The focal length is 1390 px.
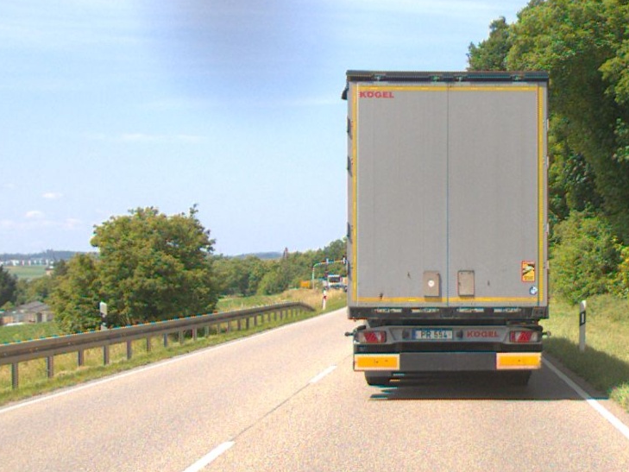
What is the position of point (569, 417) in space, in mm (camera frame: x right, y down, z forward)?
(2832, 1925, 15266)

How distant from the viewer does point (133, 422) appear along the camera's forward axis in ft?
52.9

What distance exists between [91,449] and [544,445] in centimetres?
431

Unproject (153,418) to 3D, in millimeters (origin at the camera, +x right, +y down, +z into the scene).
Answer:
(-1837, 2007, 16274)

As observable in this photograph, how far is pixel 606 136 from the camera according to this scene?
173 ft

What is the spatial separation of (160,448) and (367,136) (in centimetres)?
529

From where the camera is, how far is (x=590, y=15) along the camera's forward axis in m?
50.5

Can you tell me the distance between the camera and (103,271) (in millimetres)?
45131

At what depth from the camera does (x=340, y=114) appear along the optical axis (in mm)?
17097

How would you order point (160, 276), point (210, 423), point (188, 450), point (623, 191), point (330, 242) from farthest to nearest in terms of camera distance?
point (623, 191) > point (160, 276) > point (330, 242) > point (210, 423) > point (188, 450)

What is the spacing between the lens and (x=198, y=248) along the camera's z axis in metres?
46.8

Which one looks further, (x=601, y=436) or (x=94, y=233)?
(x=94, y=233)

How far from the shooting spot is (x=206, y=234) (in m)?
47.6

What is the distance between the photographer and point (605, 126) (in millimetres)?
53427

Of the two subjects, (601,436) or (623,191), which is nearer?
(601,436)

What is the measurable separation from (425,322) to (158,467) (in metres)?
9.03

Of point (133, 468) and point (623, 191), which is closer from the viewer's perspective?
point (133, 468)

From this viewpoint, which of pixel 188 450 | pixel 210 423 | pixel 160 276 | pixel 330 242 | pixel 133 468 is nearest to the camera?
pixel 133 468

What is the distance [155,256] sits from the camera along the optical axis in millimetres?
44485

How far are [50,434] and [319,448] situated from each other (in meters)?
3.92

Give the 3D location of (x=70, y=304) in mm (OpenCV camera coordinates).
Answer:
(-7997, 2148, 47303)

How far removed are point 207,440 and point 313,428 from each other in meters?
1.28

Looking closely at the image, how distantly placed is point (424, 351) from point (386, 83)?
10.9 ft
